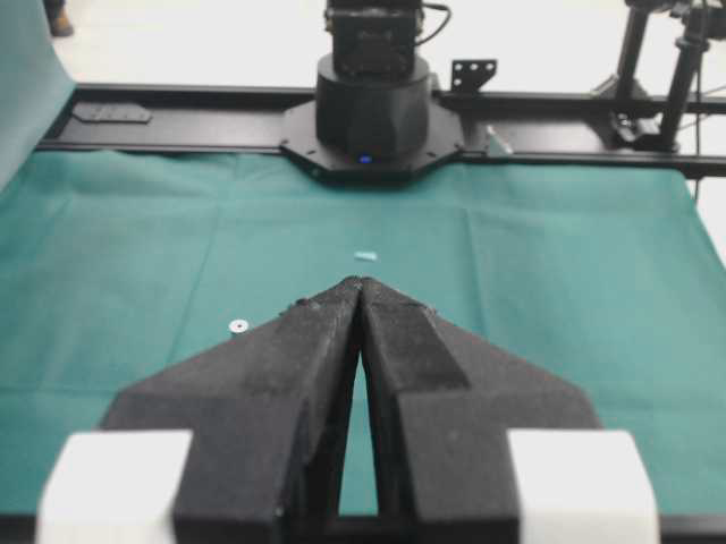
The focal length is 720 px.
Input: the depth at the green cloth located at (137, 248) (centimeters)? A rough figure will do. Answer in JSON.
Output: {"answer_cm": 62}
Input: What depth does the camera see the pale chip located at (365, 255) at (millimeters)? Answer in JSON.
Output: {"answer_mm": 621}
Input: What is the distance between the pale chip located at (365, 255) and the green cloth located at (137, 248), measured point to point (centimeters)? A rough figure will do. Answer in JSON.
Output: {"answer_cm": 20}
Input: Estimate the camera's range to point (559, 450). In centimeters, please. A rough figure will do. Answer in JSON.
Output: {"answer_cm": 6}
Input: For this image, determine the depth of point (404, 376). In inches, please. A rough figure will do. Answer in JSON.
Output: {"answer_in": 3}
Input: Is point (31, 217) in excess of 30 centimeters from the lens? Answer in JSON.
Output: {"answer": true}
